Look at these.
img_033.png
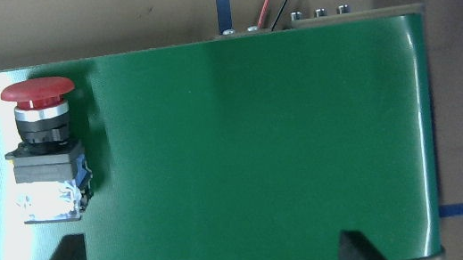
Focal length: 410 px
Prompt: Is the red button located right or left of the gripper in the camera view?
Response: left

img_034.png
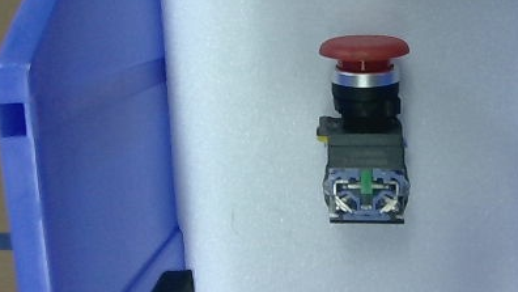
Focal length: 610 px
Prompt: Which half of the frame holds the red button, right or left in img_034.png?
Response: right

